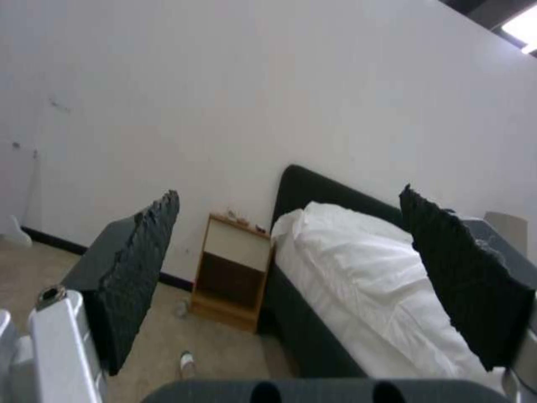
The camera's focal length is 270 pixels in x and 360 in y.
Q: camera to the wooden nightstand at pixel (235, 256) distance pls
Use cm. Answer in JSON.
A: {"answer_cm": 154.1}
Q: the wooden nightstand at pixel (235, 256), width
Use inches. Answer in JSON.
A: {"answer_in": 15.4}
